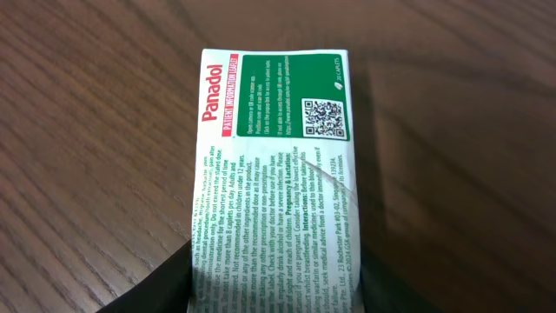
> Is the point at x=20, y=294 nearer than 40 millimetres to the camera or not?
No.
> Is the point at x=321, y=300 set back farther from the camera than the point at x=63, y=272?
No.
> Does the point at x=189, y=220 lie farther from the camera than the point at x=360, y=249?
Yes.
